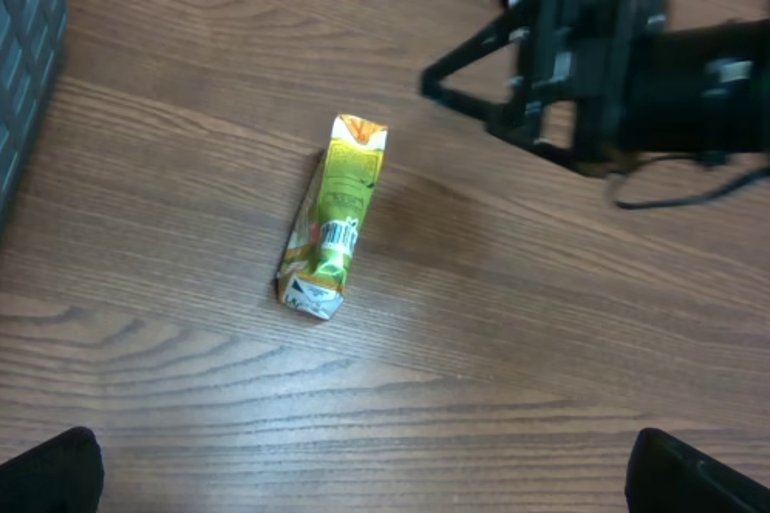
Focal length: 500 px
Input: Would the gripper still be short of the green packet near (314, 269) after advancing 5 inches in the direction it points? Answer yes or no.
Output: yes
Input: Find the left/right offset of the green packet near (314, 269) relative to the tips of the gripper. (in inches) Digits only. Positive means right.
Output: -1.0
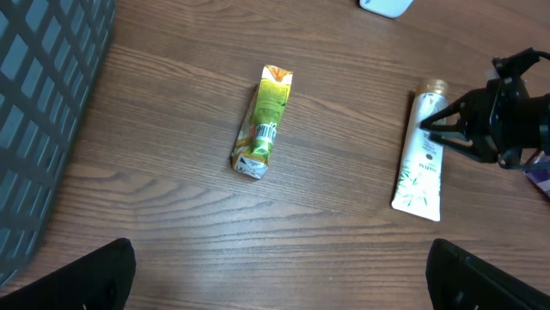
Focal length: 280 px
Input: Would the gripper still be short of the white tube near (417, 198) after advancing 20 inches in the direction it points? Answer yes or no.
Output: no
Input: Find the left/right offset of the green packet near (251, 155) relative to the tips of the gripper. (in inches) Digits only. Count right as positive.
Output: -1.1
